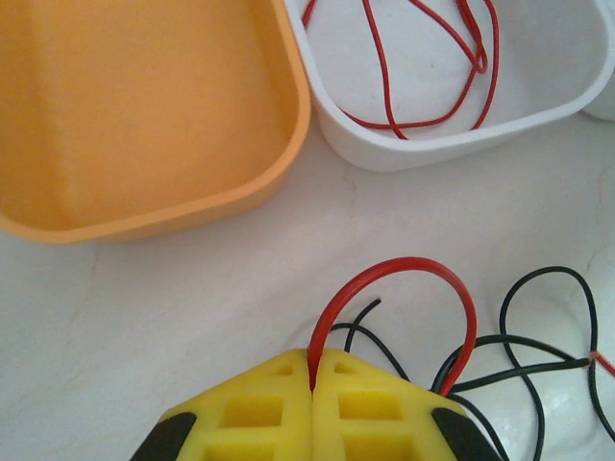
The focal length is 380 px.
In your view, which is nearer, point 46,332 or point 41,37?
point 46,332

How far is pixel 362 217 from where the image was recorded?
237 millimetres

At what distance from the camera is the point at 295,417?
6.2cm

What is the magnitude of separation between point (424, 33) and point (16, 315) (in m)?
0.32

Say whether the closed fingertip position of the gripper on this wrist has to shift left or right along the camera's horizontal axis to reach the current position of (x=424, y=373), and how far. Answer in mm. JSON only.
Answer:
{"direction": "right", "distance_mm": 66}

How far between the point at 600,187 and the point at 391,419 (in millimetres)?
257

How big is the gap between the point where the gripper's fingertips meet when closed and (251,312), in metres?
0.13

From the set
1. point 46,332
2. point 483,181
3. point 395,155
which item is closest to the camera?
point 395,155

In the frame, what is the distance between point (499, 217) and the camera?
0.24 metres

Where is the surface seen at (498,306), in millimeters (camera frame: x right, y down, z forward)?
(116, 47, 228)

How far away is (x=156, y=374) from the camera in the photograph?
214 millimetres

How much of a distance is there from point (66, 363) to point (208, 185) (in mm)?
130

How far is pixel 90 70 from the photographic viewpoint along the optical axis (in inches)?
9.71

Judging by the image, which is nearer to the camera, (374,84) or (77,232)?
(77,232)

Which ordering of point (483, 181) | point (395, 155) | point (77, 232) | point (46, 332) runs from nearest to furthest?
point (77, 232)
point (395, 155)
point (46, 332)
point (483, 181)

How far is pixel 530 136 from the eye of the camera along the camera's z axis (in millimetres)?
252

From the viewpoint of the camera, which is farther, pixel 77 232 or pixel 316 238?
pixel 316 238

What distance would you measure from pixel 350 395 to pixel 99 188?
0.22 meters

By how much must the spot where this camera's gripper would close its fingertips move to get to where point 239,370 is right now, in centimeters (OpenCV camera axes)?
(-4.1, 4.6, 12.2)

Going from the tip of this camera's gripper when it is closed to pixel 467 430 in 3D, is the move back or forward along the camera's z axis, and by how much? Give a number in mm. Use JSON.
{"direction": "back", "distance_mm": 36}

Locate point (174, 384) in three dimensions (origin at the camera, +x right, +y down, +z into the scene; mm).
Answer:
(-76, 88, 213)

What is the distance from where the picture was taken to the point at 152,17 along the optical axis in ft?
0.84

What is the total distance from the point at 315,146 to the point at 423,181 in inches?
2.87

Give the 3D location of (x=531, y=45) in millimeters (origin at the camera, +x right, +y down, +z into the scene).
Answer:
(144, -119, 241)

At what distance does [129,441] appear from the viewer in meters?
0.21

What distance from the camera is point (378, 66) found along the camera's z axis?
256mm

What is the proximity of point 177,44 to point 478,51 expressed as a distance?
0.20 m
